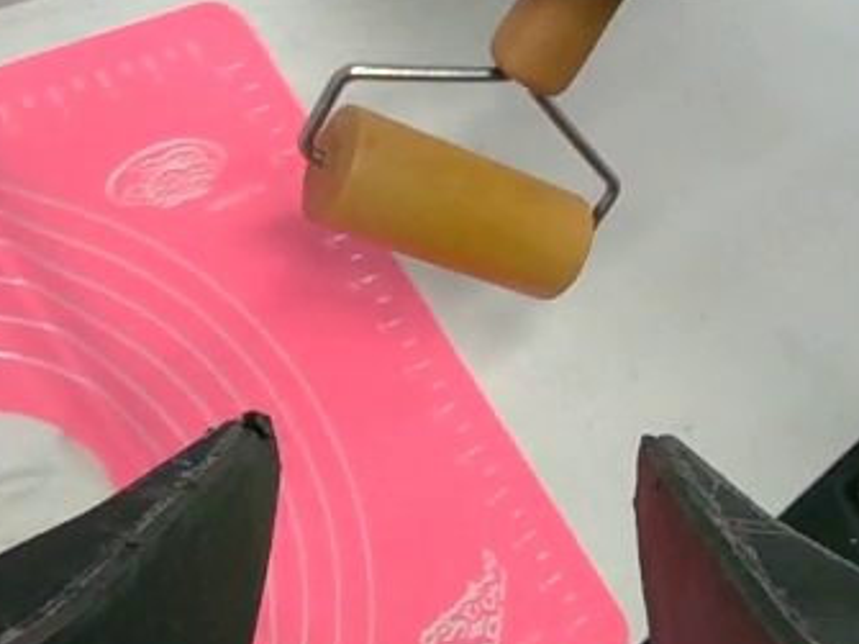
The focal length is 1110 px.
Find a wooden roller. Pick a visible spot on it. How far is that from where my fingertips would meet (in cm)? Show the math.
Where the fingertips would meet: pixel (450, 453), depth ≈ 14.9 cm
Wooden roller: pixel (416, 196), depth ≈ 35.3 cm
Forward = object depth − fingertip depth = 35.3 − 14.9 = 20.4 cm
Right of the fingertips ≈ -1.8 cm
Down from the fingertips ≈ -5.8 cm
Distance = √(forward² + right² + down²) = √(20.4² + (-1.8)² + (-5.8)²) = 21.3 cm
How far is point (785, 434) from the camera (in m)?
0.52
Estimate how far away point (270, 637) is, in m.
0.36
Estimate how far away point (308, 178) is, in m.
0.36
